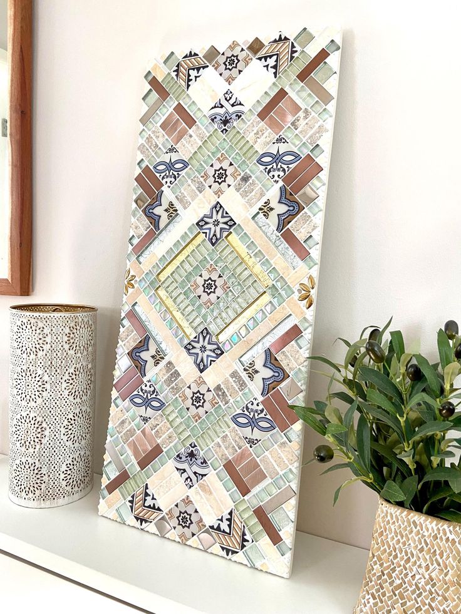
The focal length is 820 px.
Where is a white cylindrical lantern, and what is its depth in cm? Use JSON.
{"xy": [51, 404], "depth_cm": 103.4}
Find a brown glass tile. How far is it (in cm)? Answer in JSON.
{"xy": [267, 525], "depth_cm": 92.5}
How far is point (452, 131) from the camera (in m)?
0.908
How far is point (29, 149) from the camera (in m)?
1.193
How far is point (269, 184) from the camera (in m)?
0.959
